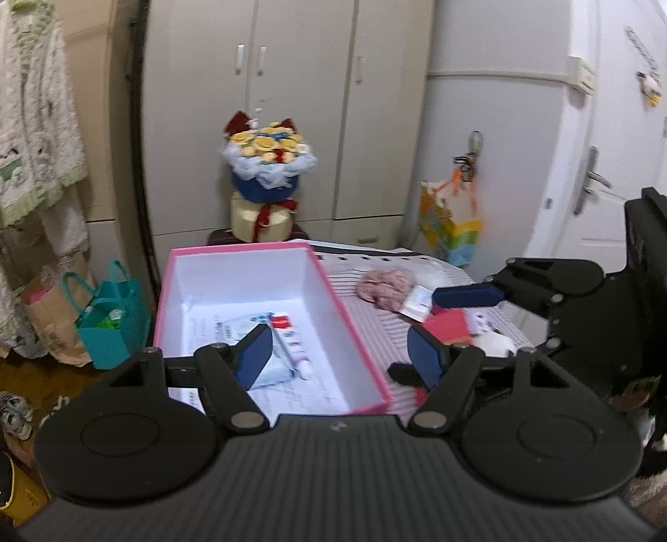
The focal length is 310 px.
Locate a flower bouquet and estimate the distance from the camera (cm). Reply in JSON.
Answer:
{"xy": [267, 163], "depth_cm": 76.5}

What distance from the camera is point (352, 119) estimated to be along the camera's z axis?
1072mm

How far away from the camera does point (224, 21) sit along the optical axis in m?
0.73

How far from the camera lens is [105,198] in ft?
3.05

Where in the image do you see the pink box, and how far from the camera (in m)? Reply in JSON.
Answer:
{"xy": [354, 334], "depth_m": 0.319}

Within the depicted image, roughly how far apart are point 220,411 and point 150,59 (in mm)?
1061

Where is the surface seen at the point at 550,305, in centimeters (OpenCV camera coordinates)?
(13.2, 3.0, 15.7)

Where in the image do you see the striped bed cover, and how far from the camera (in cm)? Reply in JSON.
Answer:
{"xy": [375, 325], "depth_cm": 49.6}

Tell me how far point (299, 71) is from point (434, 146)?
0.60m

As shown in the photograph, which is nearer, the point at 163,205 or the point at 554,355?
the point at 554,355

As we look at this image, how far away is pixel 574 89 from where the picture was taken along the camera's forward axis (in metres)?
0.55

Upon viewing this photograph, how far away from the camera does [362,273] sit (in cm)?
62.2

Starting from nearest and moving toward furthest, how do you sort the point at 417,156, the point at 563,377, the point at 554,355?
the point at 563,377 → the point at 554,355 → the point at 417,156

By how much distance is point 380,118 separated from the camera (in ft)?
3.64

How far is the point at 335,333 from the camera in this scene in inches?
14.57

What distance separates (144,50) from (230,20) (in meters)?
0.29

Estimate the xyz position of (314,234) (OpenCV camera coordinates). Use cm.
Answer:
(-8.7, -9.1, 125.2)

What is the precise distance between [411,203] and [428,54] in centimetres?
66.4

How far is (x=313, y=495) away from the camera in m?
0.04

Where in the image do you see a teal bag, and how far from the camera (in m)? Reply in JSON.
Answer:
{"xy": [113, 325], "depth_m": 0.805}

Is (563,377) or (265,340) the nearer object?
(563,377)
